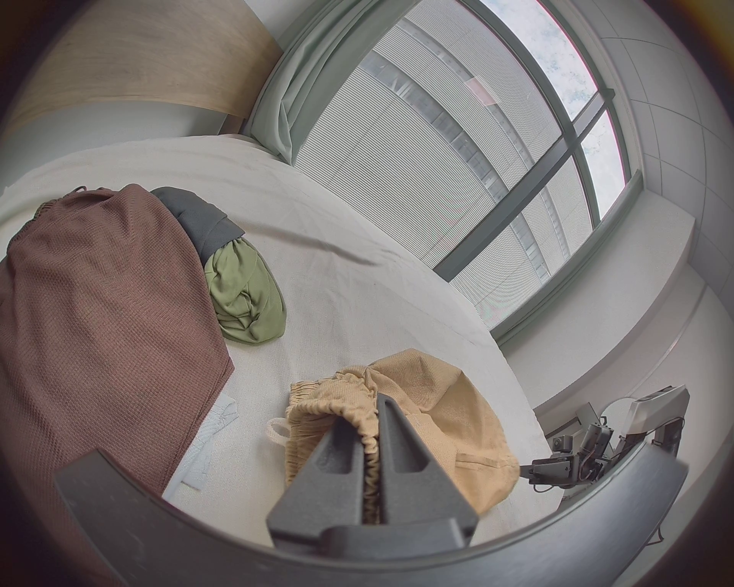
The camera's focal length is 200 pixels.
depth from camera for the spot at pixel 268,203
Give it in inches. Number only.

17.0

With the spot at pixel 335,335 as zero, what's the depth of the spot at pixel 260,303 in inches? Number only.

-3.6

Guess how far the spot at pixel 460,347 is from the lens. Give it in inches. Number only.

24.7

